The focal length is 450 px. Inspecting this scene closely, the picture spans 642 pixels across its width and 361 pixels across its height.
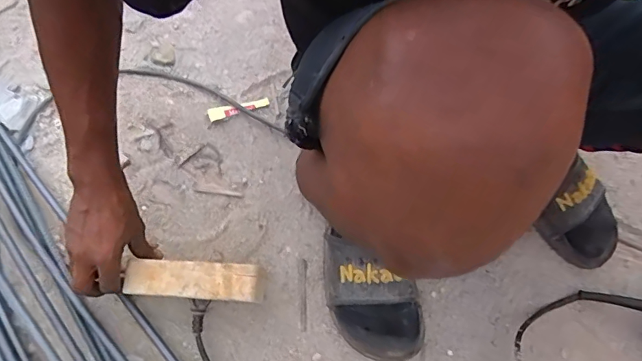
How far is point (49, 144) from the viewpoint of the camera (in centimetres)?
66.1

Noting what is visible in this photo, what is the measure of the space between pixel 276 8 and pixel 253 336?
0.545 metres

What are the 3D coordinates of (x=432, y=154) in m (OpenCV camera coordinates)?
(0.040, -0.009, 0.160)

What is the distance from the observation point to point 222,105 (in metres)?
0.689

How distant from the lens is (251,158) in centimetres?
65.4

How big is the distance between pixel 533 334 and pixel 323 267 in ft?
0.885

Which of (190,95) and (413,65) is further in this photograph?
(190,95)

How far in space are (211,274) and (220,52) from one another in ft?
1.296

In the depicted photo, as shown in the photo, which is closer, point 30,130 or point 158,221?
point 158,221

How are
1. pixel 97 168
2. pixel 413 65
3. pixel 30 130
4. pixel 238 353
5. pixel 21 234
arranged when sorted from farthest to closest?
pixel 30 130, pixel 21 234, pixel 238 353, pixel 97 168, pixel 413 65

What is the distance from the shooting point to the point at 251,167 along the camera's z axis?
64.7cm

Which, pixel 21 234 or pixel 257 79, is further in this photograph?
pixel 257 79

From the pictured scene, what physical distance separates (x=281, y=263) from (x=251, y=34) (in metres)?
0.398

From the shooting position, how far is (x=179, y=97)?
697mm

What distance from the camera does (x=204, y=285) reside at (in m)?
0.505

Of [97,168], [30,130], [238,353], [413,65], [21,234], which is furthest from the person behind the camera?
[30,130]

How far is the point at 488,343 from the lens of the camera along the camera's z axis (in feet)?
1.799

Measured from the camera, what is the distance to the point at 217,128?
0.673m

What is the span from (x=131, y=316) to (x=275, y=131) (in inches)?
12.41

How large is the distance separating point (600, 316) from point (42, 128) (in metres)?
0.817

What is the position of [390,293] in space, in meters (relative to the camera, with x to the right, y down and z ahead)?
(0.080, 0.129, 0.513)

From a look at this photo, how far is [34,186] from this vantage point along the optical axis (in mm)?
629

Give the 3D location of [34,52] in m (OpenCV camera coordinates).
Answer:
(-0.483, -0.215, 0.755)
